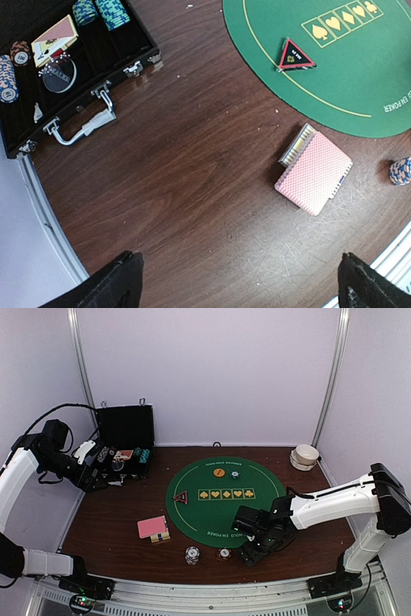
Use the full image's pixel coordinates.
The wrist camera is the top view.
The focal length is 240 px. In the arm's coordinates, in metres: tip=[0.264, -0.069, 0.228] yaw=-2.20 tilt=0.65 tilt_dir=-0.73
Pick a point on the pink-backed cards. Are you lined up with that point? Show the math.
Pink-backed cards: at (316, 173)
Spot straight below the gripper: (224, 220)
Gap right in the image ≈ 0.113 m
Gap up in the image ≈ 0.061 m
Image right, in the arm's axes = (cos(yaw), sin(yaw)) = (cos(-2.20), sin(-2.20)) = (-0.589, -0.808)
Image up, in the arm's axes = (-sin(yaw), cos(yaw)) = (0.808, -0.589)
Move = gap right × image right + gap up × image up = 0.113 × (-0.589, -0.808) + 0.061 × (0.808, -0.589) = (-0.017, -0.127) m
Target = tip + move = (0.264, -0.069) + (-0.017, -0.127) = (0.247, -0.196) m
Length of the move = √((-0.017)² + (-0.127)²) = 0.128 m
Lined up (within 0.02 m)? 0.128 ≥ 0.02, so no
